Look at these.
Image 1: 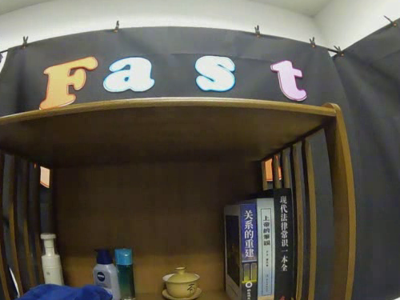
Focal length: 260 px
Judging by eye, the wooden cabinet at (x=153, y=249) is 600 mm from the camera.
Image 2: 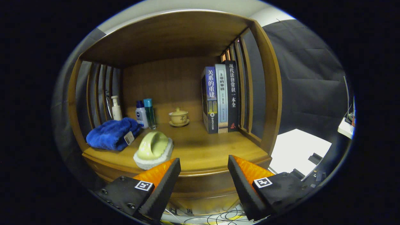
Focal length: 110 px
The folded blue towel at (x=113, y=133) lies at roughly 219 mm from the camera.
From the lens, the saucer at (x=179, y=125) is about 430 mm away.
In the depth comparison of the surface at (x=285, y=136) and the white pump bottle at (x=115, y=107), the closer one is the white pump bottle at (x=115, y=107).
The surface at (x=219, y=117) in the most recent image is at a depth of 333 mm.
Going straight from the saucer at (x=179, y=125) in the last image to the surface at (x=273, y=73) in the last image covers 387 mm.
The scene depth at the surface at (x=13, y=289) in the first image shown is 320 mm.
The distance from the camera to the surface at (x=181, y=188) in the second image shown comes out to 158 mm.
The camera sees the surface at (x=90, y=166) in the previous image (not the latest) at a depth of 644 mm.
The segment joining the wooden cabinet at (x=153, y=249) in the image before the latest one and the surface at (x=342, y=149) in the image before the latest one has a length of 505 mm.
